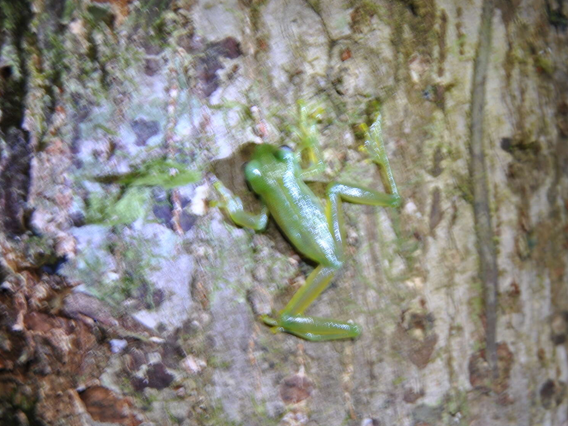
Range to the green frog?
Options: 5 inches | 1 inch | 3 inches
Answer: 5 inches
